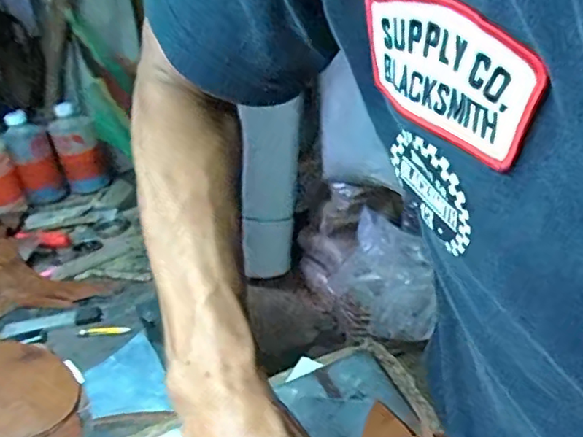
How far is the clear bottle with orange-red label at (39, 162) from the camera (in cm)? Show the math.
Edge pixels: (16, 109), (53, 202)
Actual size: about 17.3 cm
Size in the image = sqrt((53 - 16)^2 + (202 - 109)^2) = 100 px
Focal length: about 570 px
Depth = focal length * actual size / size in the image = 570 * 17.3 / 100 = 98.6 cm
